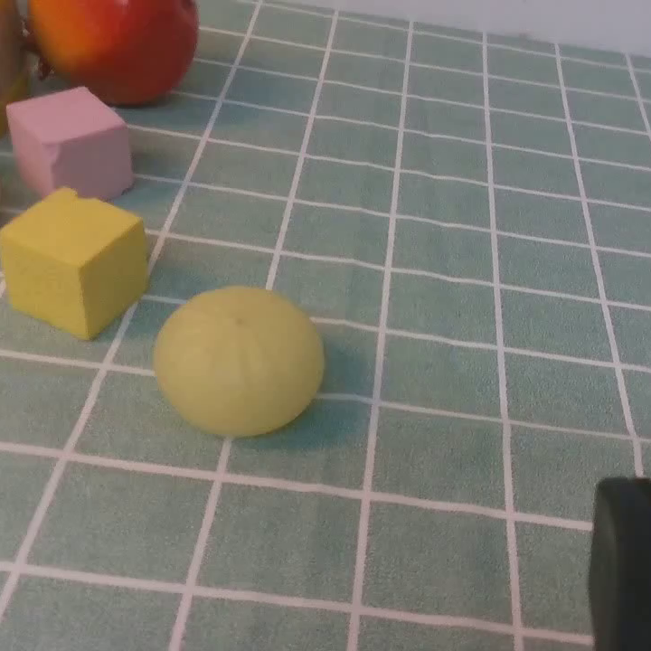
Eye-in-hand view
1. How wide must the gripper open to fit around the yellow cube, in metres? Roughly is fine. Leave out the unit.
0.05
